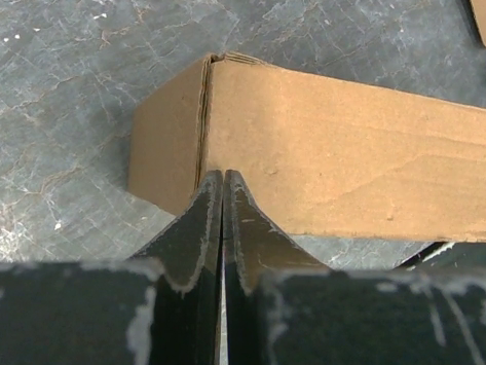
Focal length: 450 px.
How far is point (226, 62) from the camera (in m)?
0.160
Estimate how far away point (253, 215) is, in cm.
10.2
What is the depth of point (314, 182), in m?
0.165
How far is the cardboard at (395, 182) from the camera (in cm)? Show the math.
Actual size ~ 5.9 cm
Edges: (386, 237), (411, 94)
Apparent size = sqrt((411 - 386)**2 + (237 - 94)**2) = 145 px
Depth = focal length * actual size / apparent size = 450 * 5.9 / 145 = 18.3 cm
